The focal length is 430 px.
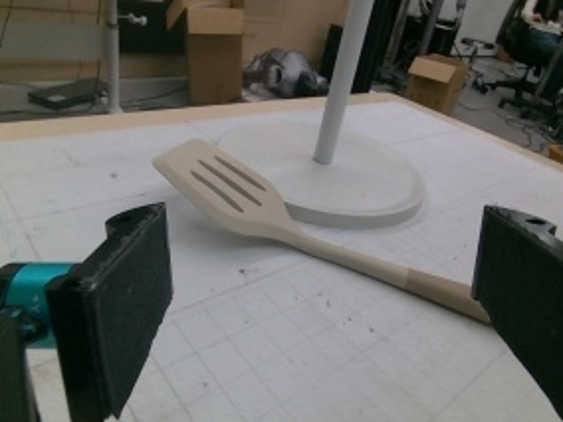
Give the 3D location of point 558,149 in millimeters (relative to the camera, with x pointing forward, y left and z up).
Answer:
(2680, -1735, 386)

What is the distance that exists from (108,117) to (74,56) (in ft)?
5.556

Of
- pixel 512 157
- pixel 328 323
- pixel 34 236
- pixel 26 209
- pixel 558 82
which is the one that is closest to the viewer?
pixel 328 323

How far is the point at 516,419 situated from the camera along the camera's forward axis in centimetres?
21.8

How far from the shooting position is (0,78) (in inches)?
88.52

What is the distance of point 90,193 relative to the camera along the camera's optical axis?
13.01 inches

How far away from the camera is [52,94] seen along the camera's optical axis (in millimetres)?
2105

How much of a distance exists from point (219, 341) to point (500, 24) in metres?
4.464

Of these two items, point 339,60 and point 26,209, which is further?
point 339,60

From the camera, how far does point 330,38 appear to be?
314.5cm

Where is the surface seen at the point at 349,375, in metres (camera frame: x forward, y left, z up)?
(0.224, -0.036, -0.086)

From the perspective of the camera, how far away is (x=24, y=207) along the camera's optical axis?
0.300 meters

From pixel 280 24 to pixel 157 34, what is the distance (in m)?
0.874

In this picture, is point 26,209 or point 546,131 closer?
point 26,209

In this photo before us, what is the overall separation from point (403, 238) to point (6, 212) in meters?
0.293

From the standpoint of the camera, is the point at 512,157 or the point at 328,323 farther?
the point at 512,157

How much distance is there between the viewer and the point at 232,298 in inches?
10.16

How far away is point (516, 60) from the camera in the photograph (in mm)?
3671

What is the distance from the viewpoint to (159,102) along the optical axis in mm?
2377

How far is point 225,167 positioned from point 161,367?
164 mm

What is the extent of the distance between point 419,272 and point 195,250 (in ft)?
0.503

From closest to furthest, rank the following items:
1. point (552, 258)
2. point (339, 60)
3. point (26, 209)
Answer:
1. point (552, 258)
2. point (26, 209)
3. point (339, 60)

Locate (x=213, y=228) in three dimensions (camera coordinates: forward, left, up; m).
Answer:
(0.317, 0.050, -0.013)
